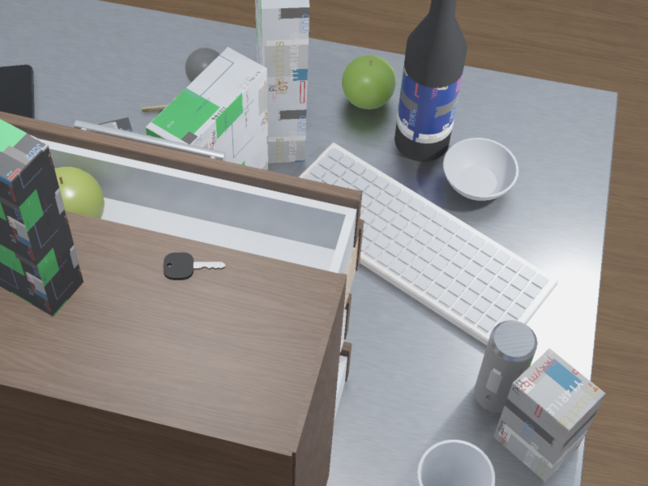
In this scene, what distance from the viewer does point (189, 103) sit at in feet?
4.545

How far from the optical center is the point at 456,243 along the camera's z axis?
1507mm

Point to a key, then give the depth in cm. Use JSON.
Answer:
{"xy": [185, 266], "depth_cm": 98.6}

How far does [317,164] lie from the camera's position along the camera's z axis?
5.167 ft

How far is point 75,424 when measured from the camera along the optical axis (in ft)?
3.124

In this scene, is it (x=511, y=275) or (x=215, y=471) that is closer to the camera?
(x=215, y=471)

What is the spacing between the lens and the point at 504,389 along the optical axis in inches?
52.65

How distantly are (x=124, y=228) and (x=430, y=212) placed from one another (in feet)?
1.997

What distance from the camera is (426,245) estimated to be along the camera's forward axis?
1507 mm

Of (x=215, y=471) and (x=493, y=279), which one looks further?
(x=493, y=279)

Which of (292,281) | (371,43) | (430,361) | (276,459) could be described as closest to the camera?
(276,459)

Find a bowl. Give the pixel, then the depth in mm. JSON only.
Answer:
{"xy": [480, 168], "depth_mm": 1593}

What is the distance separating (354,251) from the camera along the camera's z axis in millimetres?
1131

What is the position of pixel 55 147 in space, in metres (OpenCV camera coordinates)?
(-0.248, -0.088, 1.084)

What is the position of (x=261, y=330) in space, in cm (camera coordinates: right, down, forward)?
(-5.1, 7.2, 95.8)

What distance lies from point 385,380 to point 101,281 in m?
0.521

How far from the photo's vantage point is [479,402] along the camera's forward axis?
1.390 m

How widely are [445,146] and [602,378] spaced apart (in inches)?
31.50

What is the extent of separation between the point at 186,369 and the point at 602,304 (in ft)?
4.938
